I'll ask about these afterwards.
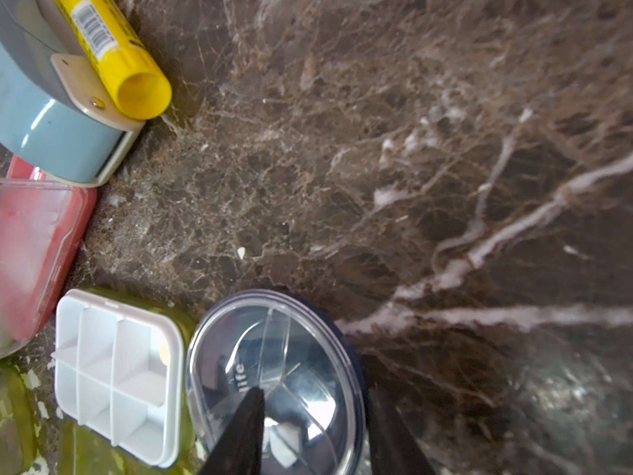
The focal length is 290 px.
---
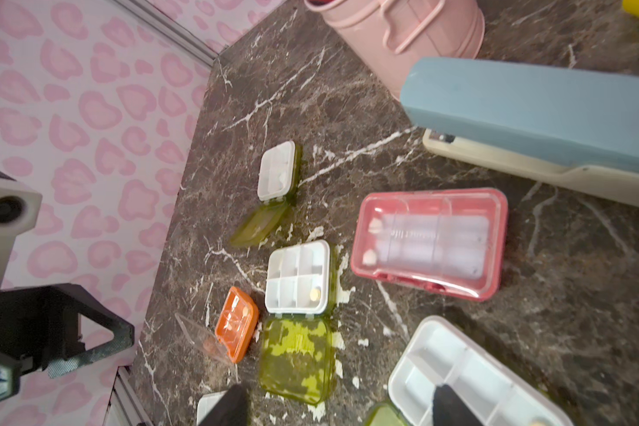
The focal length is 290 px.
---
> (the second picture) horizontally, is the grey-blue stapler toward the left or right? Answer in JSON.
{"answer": "right"}
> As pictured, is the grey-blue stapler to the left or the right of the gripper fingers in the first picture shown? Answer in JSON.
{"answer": "left"}
